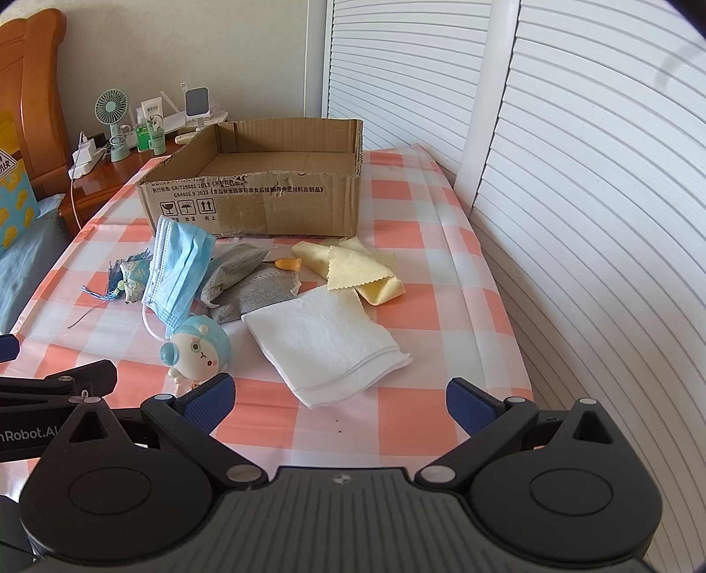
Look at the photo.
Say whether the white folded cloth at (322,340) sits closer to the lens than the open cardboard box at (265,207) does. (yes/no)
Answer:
yes
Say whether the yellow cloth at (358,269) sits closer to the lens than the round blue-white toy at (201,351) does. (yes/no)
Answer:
no
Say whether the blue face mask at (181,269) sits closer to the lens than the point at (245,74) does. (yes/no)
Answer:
yes
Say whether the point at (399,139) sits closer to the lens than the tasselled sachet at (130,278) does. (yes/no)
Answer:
no
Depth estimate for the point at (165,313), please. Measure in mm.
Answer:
roughly 251 mm
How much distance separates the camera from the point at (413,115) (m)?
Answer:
roughly 0.584 m
